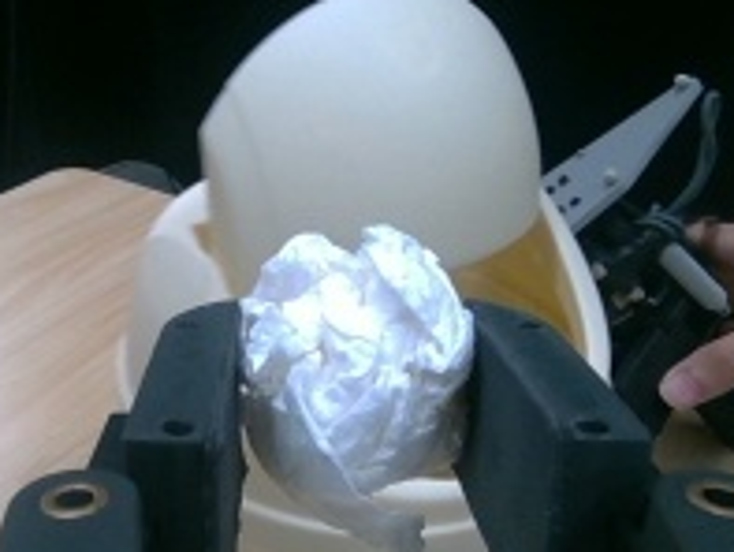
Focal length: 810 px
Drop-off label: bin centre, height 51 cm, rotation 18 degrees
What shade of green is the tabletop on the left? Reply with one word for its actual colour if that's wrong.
Brown

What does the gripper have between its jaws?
A crumpled white ball

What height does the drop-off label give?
The drop-off label gives a height of 51 cm.

Need the farther of the cream bin at pixel (x=355, y=158) and the paper ball at pixel (x=355, y=367) from the camera.
cream bin

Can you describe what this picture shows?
A dark gripper holds a crumpled white wad in front of a cream bin with its rounded lid raised, with a wooden surface on the left and part of a person's hand on the right.

